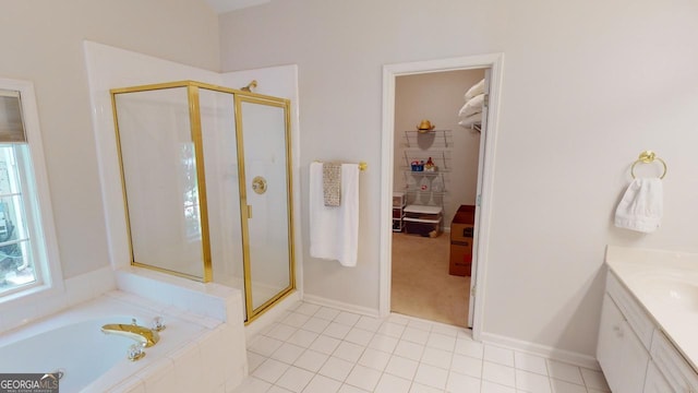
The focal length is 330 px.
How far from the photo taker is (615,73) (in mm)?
1855

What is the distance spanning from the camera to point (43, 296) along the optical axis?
6.30 ft

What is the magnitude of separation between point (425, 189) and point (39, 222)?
181 inches

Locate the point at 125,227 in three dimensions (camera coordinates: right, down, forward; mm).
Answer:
(-1593, 222, 2324)

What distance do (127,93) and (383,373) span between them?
249 centimetres

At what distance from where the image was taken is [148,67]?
7.79ft

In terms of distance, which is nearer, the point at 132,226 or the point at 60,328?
the point at 60,328

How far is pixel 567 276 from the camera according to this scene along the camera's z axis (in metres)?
2.11

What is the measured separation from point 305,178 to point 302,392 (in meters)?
1.59

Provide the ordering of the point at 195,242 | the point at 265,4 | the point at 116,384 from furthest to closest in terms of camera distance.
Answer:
the point at 265,4 → the point at 195,242 → the point at 116,384

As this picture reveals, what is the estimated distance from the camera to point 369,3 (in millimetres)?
2355

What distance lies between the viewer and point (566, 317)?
7.08 ft

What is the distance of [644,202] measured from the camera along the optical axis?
5.90ft

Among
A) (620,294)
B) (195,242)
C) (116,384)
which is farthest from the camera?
(195,242)

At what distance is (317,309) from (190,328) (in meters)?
1.25

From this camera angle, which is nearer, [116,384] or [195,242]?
[116,384]

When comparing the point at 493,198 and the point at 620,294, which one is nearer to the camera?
the point at 620,294

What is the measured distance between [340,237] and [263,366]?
3.45 ft

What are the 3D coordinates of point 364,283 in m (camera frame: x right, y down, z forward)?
(0.13, 0.74, 2.76)

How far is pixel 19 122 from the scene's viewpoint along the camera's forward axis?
178 cm

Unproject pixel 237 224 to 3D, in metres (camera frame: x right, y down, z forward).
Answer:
(-0.87, 0.22, 2.54)

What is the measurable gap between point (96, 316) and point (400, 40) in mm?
2652

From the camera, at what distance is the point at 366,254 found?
271 cm
